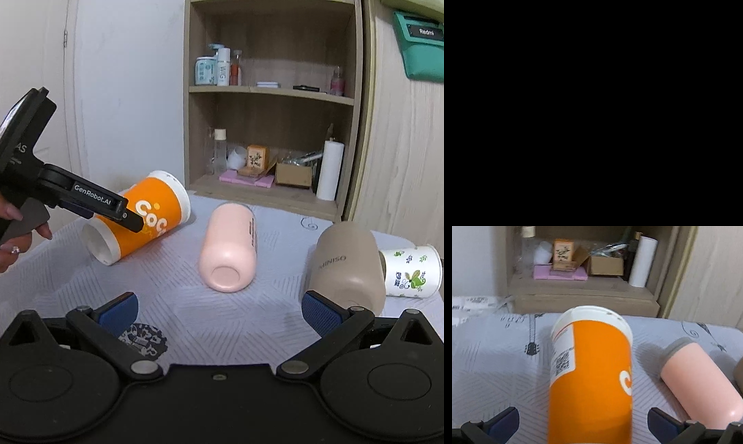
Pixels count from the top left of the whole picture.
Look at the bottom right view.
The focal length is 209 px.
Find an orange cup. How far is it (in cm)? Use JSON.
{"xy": [591, 381], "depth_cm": 14.5}
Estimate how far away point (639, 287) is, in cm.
66.5
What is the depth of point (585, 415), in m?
0.130
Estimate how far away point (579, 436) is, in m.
0.122
